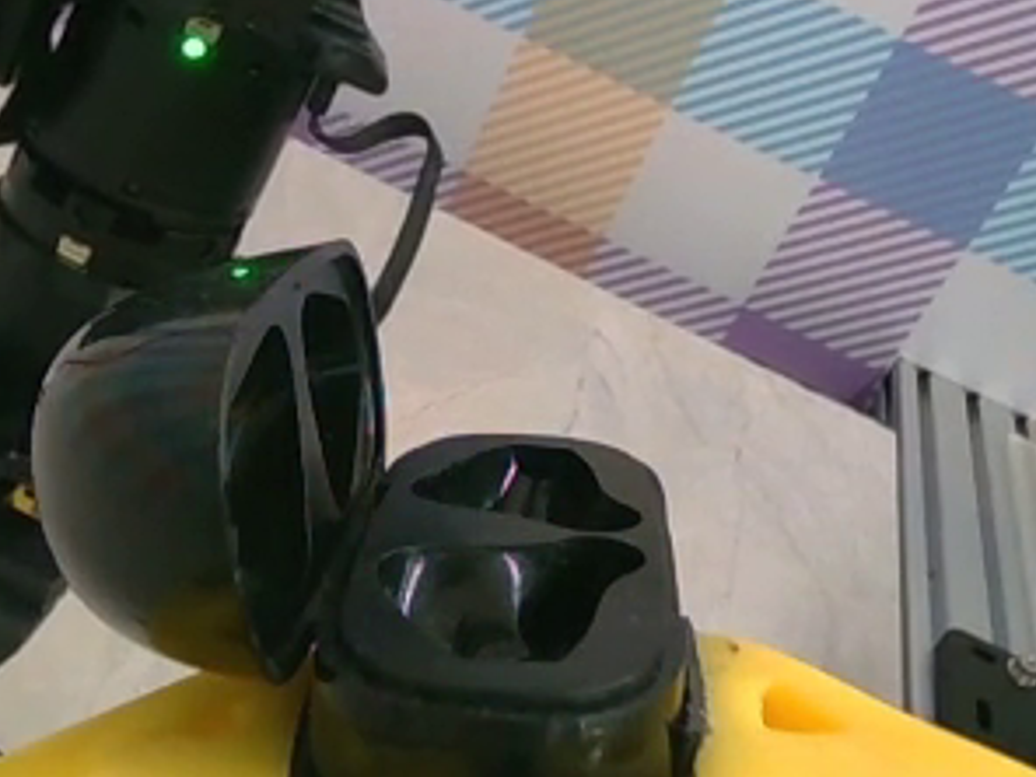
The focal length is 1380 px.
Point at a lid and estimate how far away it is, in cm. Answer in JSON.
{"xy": [204, 435], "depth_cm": 6.9}
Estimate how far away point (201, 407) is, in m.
0.070
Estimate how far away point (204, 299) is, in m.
0.079
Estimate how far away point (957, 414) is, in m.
0.741
